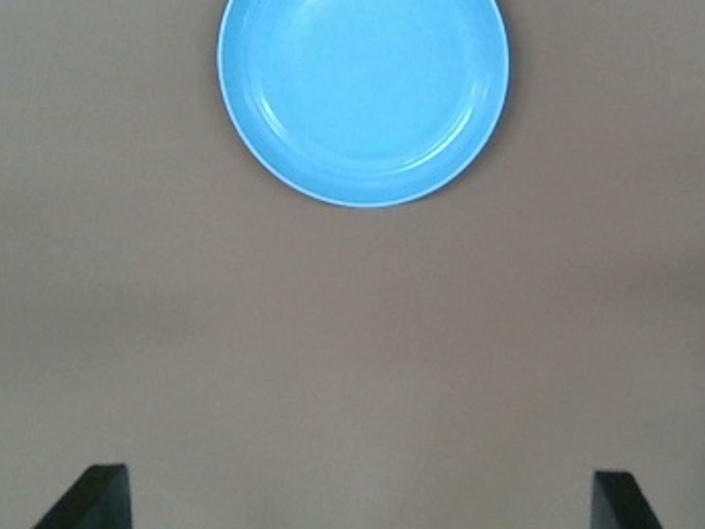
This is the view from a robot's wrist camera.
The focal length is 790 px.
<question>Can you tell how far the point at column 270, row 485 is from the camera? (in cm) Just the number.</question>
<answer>68.4</answer>
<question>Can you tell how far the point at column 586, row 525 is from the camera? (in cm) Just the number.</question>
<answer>66.6</answer>
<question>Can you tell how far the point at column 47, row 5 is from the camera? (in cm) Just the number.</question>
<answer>56.2</answer>
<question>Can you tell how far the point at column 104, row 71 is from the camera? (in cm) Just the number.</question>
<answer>57.5</answer>
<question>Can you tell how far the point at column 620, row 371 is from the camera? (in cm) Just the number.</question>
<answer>61.2</answer>
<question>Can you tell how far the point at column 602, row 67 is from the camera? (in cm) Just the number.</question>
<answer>53.1</answer>
